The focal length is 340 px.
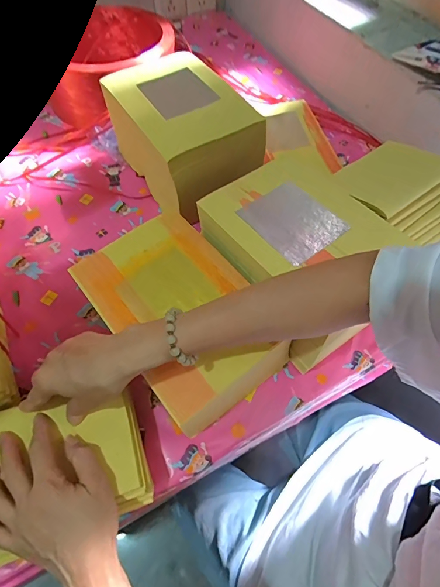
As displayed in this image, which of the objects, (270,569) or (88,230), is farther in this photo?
(88,230)

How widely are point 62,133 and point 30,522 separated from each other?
65.9cm

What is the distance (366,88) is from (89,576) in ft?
2.82

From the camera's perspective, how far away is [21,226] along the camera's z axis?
0.58 m

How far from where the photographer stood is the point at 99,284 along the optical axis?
41.3 centimetres

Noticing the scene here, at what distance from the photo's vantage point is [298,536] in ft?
1.55

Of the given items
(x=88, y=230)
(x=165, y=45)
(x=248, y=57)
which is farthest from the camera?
(x=248, y=57)

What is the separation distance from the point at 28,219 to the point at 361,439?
659 millimetres

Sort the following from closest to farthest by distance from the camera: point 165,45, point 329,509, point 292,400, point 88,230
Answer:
point 292,400, point 329,509, point 88,230, point 165,45

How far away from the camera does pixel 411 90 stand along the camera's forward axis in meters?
0.58

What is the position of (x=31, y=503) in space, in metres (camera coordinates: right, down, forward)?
(-0.167, 0.185, 0.309)

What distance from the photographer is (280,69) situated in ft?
2.65

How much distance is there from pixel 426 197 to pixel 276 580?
534 mm

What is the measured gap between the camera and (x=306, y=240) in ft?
1.30

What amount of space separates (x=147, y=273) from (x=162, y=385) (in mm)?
140

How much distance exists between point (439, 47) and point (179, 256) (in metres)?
0.56

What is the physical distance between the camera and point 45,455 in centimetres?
33.2

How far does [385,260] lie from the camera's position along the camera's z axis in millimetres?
274

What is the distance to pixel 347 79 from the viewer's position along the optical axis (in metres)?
0.74

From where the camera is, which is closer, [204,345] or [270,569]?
[204,345]

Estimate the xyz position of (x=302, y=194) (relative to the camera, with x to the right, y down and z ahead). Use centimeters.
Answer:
(10.5, -12.6, 43.2)

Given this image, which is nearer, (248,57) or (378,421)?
(378,421)

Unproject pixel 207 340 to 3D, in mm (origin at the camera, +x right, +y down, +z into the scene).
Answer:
(-11, 42, 304)
